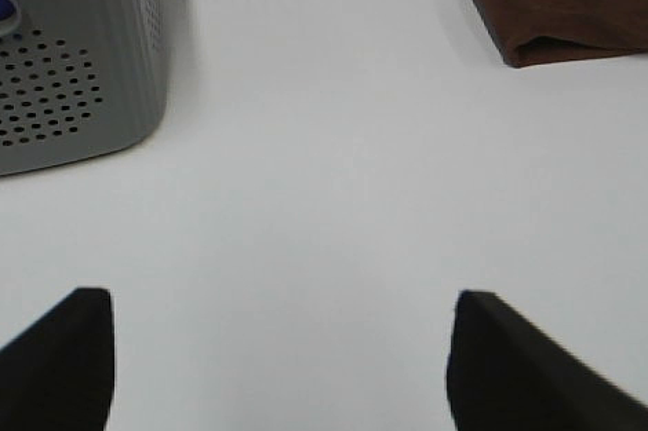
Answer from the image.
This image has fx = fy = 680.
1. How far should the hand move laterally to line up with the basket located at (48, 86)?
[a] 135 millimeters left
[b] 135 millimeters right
[a]
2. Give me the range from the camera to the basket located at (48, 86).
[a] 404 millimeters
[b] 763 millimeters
[a]
